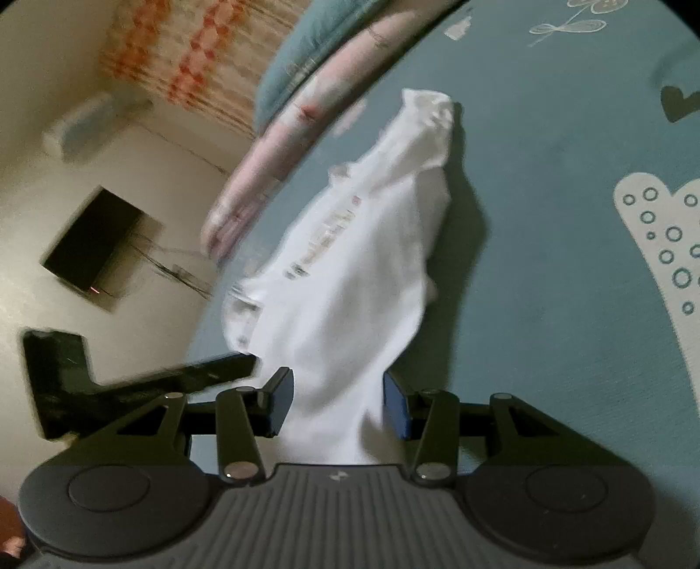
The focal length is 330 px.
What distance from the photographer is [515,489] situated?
0.05 meters

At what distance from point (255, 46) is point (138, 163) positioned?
4.096 feet

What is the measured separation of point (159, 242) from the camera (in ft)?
6.32

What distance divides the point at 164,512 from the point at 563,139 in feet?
0.77

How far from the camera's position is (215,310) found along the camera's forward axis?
0.62 meters

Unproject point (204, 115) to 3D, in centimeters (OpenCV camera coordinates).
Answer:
(-118.7, -162.7, 234.4)

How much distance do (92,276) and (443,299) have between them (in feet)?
6.67

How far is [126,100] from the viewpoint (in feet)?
6.64

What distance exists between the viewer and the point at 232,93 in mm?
2180

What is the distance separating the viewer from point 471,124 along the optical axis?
0.22 meters

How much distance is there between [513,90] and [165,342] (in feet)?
6.56

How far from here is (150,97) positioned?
2.10 meters

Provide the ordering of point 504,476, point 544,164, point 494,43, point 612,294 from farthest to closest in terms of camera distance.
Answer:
point 494,43 → point 544,164 → point 612,294 → point 504,476

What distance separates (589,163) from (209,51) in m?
2.75

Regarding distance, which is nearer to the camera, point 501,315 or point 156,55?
point 501,315

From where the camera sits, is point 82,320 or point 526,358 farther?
point 82,320

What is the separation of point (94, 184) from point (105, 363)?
1.25m

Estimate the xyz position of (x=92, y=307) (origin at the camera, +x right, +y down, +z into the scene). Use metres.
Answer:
(-1.452, 0.034, 1.503)

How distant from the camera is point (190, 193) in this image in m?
2.22

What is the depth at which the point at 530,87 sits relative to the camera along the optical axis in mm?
179

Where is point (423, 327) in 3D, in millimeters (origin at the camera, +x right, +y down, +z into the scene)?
(48, 15, 183)

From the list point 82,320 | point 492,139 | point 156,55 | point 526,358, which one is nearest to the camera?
point 526,358

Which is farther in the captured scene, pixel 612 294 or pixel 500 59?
pixel 500 59
